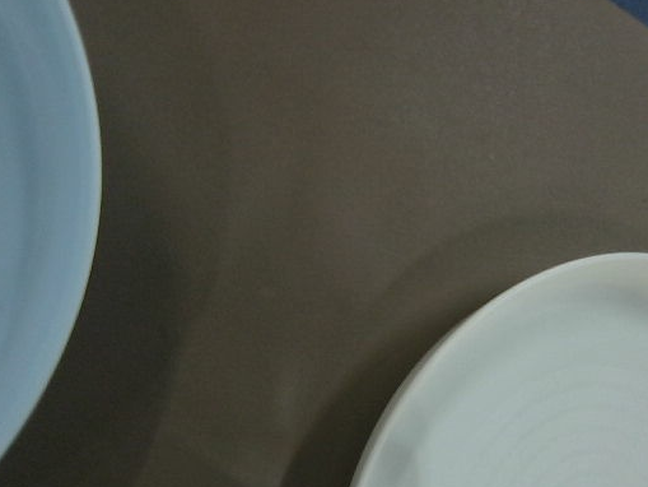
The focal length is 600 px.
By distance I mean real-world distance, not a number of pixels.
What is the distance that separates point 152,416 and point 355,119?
0.096 meters

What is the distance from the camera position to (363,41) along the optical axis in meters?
0.171

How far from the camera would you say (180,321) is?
152 millimetres

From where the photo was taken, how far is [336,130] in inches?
6.60

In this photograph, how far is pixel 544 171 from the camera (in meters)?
0.190

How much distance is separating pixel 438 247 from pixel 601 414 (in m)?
0.075

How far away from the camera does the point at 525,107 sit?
0.619ft

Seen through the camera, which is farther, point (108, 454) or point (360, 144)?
point (360, 144)

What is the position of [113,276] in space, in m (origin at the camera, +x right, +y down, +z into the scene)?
(-0.051, 0.008, 0.147)

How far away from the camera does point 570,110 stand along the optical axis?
0.195 m

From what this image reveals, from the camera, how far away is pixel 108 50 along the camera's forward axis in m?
0.149

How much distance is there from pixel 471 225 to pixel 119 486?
0.120 metres

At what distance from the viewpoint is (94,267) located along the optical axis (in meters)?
0.146

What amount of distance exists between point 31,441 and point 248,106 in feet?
0.320

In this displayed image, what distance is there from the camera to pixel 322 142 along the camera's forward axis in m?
0.166

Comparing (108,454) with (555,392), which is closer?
(108,454)

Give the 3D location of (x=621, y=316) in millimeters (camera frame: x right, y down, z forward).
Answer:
(94, 23, 187)

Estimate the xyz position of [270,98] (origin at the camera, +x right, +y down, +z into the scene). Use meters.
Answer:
(-0.014, -0.039, 0.162)

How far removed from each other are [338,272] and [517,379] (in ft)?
0.205

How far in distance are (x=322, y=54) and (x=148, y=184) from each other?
59 millimetres

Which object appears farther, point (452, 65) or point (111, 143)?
point (452, 65)
